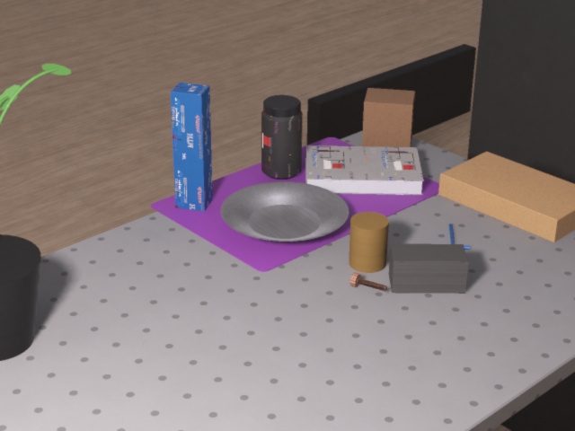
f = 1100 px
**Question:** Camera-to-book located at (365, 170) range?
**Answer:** It's about 172 cm away.

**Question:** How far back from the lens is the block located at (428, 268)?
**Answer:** Looks like 144 cm.

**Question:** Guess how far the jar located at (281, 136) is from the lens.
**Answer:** 170 cm, roughly.

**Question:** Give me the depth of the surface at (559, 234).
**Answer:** Its depth is about 158 cm.

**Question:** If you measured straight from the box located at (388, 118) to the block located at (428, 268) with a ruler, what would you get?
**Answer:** Straight line: 43 cm.

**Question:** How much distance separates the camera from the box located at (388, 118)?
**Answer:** Roughly 180 cm.

